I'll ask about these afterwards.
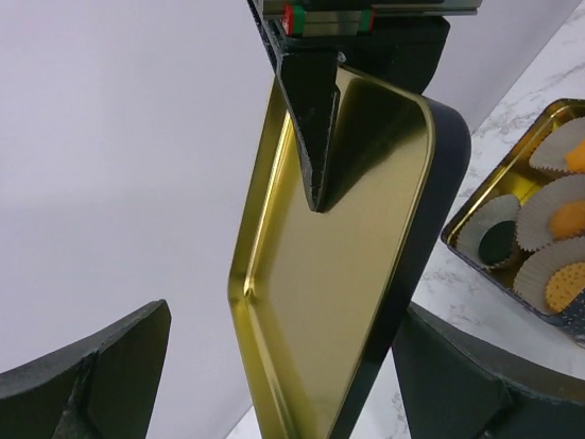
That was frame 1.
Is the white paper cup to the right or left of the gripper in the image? right
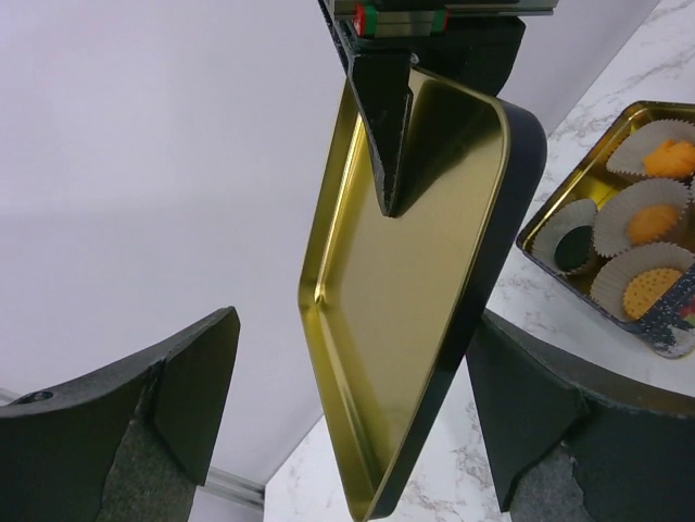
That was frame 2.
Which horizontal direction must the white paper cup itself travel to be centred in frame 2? left
